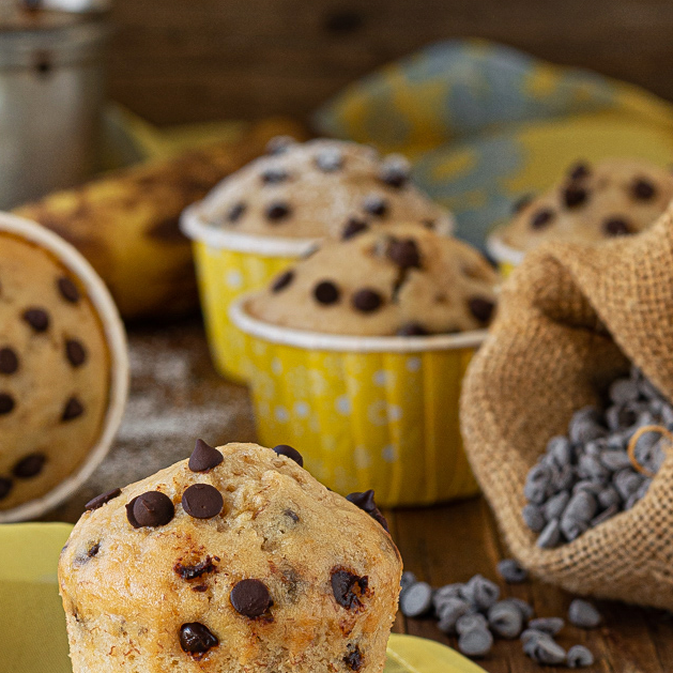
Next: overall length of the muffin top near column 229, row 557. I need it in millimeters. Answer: Approx. 70 mm
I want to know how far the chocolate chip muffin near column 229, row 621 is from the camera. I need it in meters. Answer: Approx. 0.417 m
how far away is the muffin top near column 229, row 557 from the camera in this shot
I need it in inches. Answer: Approx. 16.6 in
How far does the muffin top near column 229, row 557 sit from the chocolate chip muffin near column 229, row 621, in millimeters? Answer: Approx. 13 mm
